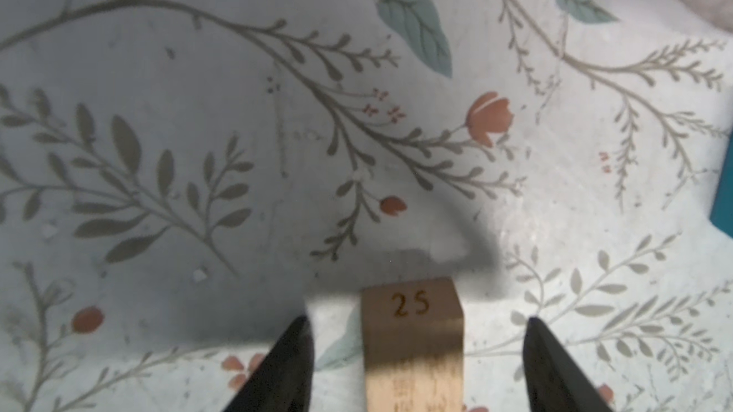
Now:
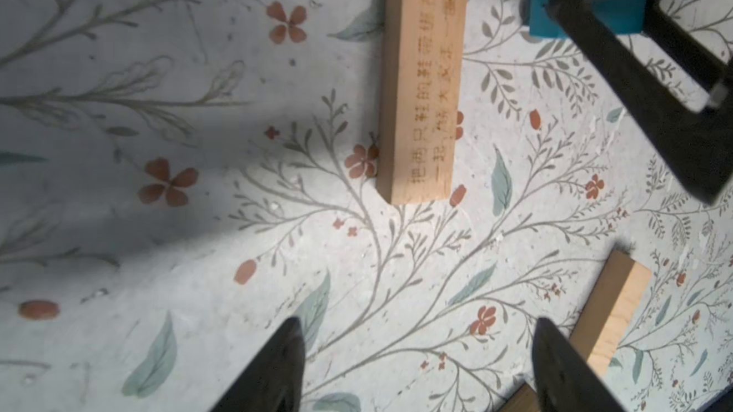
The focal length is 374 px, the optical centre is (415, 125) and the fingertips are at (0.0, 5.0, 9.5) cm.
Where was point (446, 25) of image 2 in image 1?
[433, 384]
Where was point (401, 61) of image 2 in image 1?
out of view
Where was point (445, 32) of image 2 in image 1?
[432, 390]
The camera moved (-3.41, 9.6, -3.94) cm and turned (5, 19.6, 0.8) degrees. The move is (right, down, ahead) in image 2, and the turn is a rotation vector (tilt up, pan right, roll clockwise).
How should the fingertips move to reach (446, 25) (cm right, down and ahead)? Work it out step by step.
Same point in image 1: (433, 384)
Lens distortion: small
Corrected for the turn = (433, 384) rotated by (-5, -19.6, -0.8) degrees = (303, 449)
Shift in y = 449 - 25 = 424 px
Pixels from centre = 449 - 125 = 324 px
Depth = (focal length * move down - pixels from centre * move ahead) / shift = (374 * 9.6 - 324 * (-3.94)) / 424 = (3590.4 - (-1276.56)) / 424 = 4866.96 / 424 = 11.5 cm
Right of the camera: about 0.9 cm
Down from the camera: about -2.9 cm
From the fingertips = (right, down, depth) - fingertips = (0.9, -2.9, 11.5) - (0.0, 5.0, 9.5) = (0.9, -7.9, 2.0) cm
Would closing now pinch that exact spot? no
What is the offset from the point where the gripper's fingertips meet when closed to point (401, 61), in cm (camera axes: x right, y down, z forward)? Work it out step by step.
Same point in image 1: out of view, so can't triangulate
Depth: about 11.7 cm
Right of the camera = (x - centre x) * depth / focal length = (401 - 415) * 11.7 / 374 = -0.4 cm
Down from the camera = (y - centre y) * depth / focal length = (61 - 125) * 11.7 / 374 = -2.0 cm
From the fingertips = (right, down, depth) - fingertips = (-0.4, -2.0, 11.7) - (0.0, 5.0, 9.5) = (-0.4, -7.0, 2.2) cm
Would closing now pinch that exact spot? no
